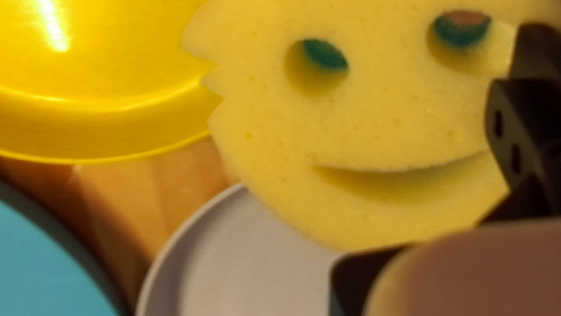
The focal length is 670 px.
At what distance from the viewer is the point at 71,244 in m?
0.315

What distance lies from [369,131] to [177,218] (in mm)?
172

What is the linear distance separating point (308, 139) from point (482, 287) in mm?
102

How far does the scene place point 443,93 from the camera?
0.520ft

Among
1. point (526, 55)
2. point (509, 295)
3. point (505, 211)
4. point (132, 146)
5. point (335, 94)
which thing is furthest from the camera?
point (132, 146)

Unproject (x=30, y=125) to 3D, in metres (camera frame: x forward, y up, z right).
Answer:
(0.290, 0.014, -0.107)

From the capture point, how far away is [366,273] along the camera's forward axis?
10.2 centimetres

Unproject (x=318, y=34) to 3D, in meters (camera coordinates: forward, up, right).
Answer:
(0.158, 0.029, 0.009)

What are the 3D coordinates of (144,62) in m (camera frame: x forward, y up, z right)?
(0.275, 0.039, -0.056)

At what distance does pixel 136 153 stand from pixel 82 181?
57 millimetres

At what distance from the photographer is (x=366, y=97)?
0.163 m

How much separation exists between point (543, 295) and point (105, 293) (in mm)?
276

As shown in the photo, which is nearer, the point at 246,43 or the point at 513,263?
the point at 513,263

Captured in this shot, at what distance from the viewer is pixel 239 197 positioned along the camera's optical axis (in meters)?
0.294

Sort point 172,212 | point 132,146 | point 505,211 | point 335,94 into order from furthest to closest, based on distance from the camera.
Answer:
point 172,212
point 132,146
point 335,94
point 505,211

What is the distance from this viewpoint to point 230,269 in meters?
0.326

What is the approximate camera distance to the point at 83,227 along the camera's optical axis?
0.330 m

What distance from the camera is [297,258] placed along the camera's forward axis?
0.319 m

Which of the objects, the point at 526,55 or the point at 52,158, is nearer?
the point at 526,55

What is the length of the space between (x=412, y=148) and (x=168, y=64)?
0.137m

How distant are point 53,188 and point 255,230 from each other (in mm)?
97

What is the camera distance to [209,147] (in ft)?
0.975
